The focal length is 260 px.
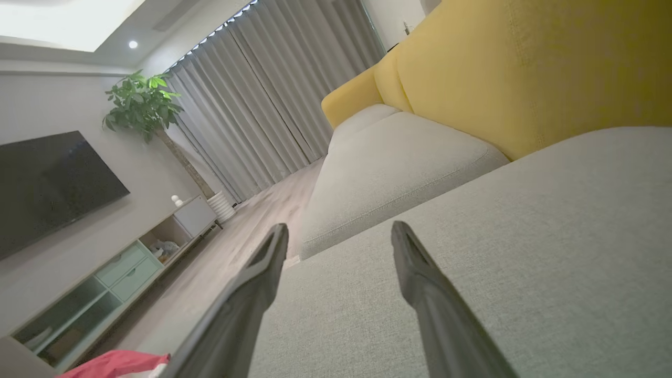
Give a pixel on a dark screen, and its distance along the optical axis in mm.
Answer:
[46, 184], 1876 mm

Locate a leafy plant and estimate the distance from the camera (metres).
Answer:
(139,103), 2.698 metres

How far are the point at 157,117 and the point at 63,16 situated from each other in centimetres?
113.5

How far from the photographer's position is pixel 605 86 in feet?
1.399

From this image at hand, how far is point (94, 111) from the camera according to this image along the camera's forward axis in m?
2.609

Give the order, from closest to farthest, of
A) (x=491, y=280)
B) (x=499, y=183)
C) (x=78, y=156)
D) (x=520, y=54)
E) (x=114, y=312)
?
1. (x=491, y=280)
2. (x=499, y=183)
3. (x=520, y=54)
4. (x=114, y=312)
5. (x=78, y=156)

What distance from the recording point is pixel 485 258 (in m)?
0.264

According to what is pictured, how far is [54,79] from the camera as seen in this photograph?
234.6cm

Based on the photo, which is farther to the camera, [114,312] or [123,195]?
[123,195]

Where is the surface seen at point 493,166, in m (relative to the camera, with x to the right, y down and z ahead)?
(0.347, -0.096, 0.565)

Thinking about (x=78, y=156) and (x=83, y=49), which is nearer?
(x=78, y=156)

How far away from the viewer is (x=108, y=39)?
262.2 cm

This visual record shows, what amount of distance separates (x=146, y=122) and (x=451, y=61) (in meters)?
3.364

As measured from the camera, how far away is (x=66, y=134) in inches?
85.36

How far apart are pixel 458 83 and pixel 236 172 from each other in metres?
3.716

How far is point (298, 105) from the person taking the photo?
3.492 m

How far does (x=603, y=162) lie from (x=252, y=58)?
3.808 m

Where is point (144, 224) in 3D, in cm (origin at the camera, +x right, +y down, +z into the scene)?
(-195.9, 15.1, 259.3)

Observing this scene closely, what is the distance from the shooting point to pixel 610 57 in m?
0.407
